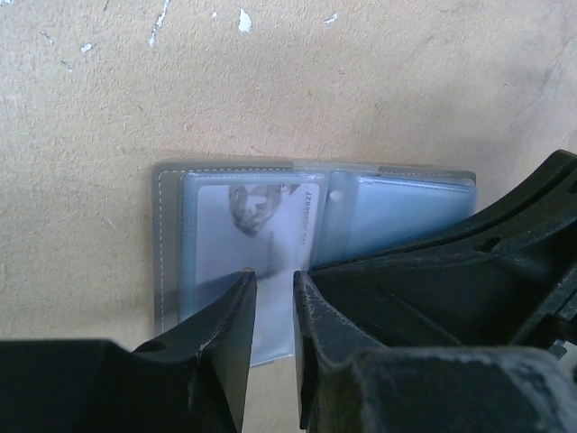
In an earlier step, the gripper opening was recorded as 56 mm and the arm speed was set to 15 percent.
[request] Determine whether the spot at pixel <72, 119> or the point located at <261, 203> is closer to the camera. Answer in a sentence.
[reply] When the spot at pixel <72, 119> and the point located at <261, 203> are compared by distance to the camera, the closer is the spot at pixel <72, 119>.
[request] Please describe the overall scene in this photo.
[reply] A grey and pale blue item resembling an open holder or wallet lies on a worn beige surface. Black gripper parts extend into view from the bottom and the right, covering part of the item.
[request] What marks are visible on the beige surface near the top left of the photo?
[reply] There are several small, pale chips or scuffs on the surface.
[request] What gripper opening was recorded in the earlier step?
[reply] 56 mm
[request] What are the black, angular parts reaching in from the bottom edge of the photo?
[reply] They appear to be the fingers of the gripper.
